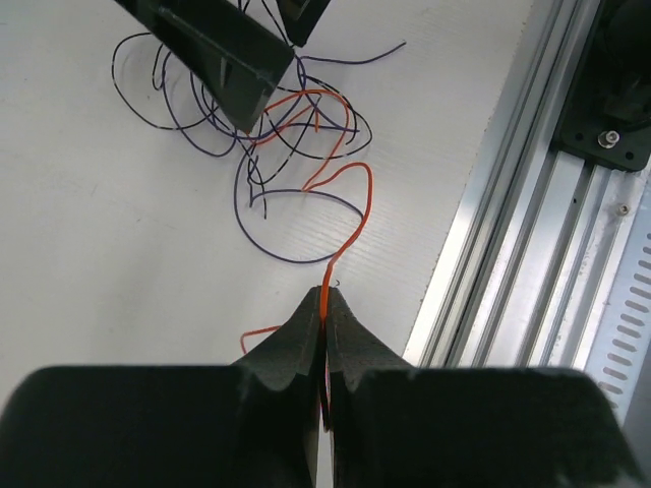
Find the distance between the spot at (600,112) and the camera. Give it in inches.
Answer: Roughly 11.9 in.
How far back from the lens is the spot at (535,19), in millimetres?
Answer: Close to 320 mm.
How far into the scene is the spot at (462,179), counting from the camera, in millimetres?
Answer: Roughly 309 mm.
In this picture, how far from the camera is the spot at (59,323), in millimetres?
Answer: It's 298 mm away.
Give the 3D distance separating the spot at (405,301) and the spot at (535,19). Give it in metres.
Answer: Looks like 0.252 m.
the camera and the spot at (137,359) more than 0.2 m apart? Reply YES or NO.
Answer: YES
